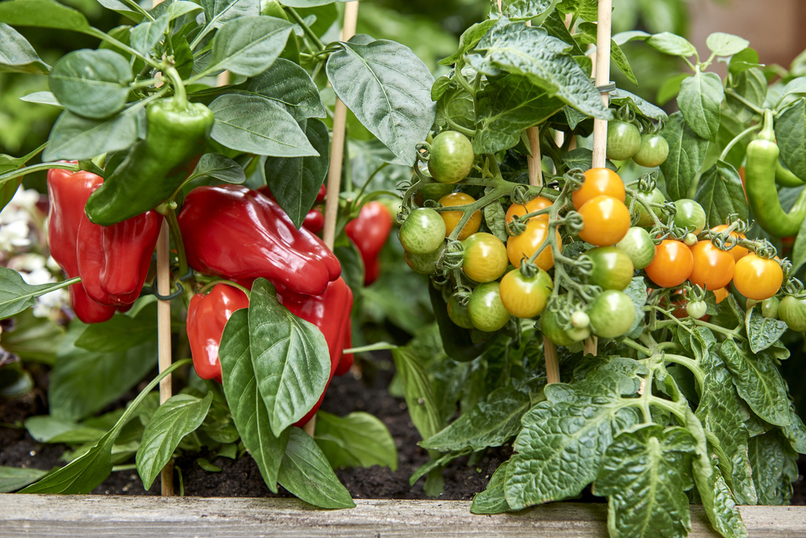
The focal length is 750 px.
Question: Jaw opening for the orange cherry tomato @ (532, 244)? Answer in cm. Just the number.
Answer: 2.9

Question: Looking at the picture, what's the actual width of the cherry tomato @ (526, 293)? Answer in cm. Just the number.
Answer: 2.7

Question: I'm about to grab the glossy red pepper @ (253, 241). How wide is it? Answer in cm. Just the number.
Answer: 5.3

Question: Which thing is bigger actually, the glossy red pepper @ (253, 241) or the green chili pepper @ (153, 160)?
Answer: glossy red pepper

